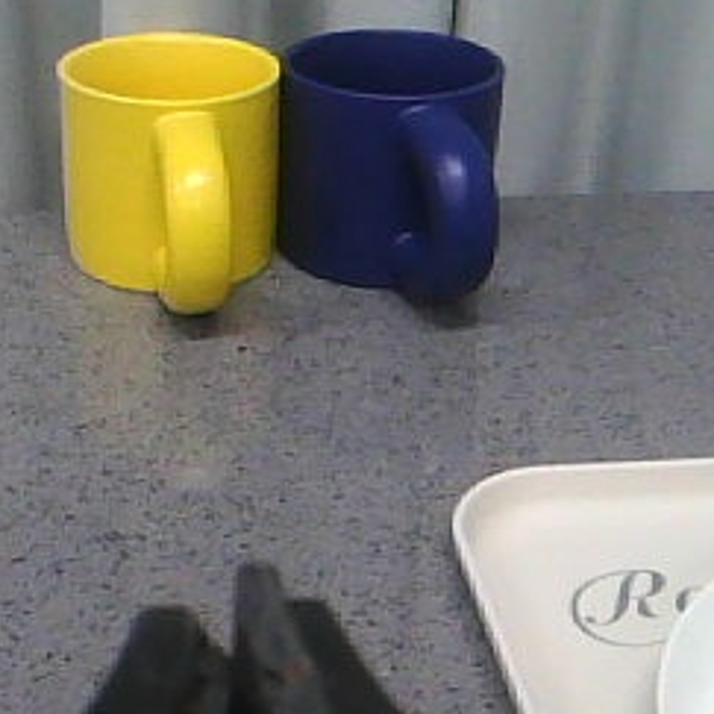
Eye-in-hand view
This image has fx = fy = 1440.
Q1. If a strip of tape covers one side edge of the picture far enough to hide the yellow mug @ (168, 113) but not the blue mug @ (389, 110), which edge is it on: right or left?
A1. left

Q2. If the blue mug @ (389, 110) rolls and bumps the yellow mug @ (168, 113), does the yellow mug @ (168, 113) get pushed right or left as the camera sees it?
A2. left

